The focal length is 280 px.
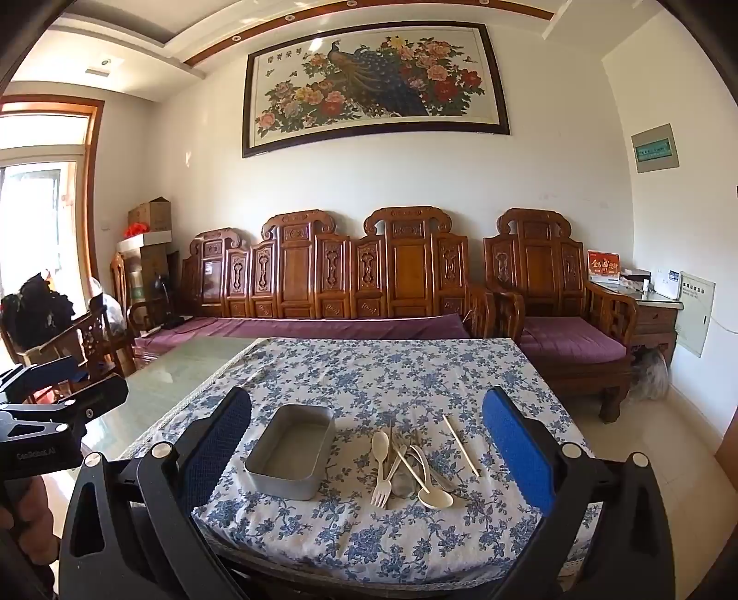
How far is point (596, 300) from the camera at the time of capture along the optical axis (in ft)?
4.155

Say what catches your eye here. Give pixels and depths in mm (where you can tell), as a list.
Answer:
- single chopstick (460, 444): 487 mm
- fork (381, 489): 382 mm
- tablecloth (392, 369): 818 mm
- glass-topped table (185, 374)
- grey metal tray (292, 451): 496 mm
- carved wooden sofa (323, 277): 1730 mm

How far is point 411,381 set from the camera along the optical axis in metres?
0.742

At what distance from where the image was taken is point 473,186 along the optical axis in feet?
5.007

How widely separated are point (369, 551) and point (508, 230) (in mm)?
1701

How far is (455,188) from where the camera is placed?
5.087 ft

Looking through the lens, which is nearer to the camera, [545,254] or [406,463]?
[406,463]

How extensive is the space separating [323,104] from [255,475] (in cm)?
199.4

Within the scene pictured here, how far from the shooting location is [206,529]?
0.996 ft

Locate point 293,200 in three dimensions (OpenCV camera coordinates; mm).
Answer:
(-488, -735, 1740)

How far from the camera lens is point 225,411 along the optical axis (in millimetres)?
93

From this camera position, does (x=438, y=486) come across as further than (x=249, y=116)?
No

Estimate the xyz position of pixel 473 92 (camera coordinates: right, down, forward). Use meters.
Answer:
(0.680, -1.405, 1.322)

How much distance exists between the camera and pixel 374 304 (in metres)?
1.677

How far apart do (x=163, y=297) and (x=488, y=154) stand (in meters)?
2.420

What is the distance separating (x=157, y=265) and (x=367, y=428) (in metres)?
2.132

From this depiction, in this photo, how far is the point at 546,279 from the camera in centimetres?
147.1

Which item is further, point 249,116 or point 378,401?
point 249,116
